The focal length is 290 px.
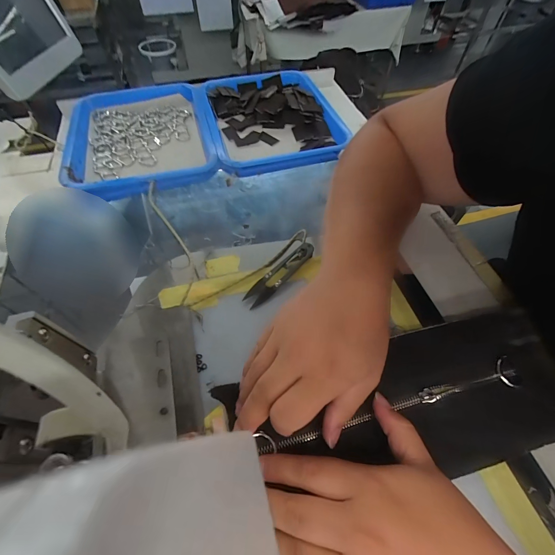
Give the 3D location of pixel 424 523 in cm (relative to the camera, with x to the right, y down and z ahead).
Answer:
(8.7, 14.5, 16.9)

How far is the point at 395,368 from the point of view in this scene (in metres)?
0.267

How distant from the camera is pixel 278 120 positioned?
521mm

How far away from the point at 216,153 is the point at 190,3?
1.912m

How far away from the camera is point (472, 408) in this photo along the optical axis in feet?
0.818

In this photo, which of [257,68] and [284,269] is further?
[257,68]

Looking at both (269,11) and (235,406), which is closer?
(235,406)

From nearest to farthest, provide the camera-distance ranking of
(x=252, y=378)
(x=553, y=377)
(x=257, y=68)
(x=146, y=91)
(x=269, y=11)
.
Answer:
(x=252, y=378), (x=553, y=377), (x=146, y=91), (x=269, y=11), (x=257, y=68)

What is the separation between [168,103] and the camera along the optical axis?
0.552m

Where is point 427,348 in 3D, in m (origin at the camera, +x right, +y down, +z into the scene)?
(0.146, 0.069, 0.280)

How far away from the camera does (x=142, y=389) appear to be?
220 mm

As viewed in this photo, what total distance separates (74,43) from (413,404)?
2.022 feet

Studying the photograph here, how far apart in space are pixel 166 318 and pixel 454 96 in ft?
1.158

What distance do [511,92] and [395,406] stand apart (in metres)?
0.310

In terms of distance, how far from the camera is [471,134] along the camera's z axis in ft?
0.988

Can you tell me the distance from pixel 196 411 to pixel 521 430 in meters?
0.277

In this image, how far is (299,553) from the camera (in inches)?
6.81

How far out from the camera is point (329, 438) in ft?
0.742

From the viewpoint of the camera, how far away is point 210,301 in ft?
1.012

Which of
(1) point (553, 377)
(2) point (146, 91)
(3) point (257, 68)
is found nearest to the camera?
(1) point (553, 377)

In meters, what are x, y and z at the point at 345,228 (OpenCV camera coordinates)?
(0.062, -0.045, 0.261)

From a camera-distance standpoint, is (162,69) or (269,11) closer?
(269,11)

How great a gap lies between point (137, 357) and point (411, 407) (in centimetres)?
23.7
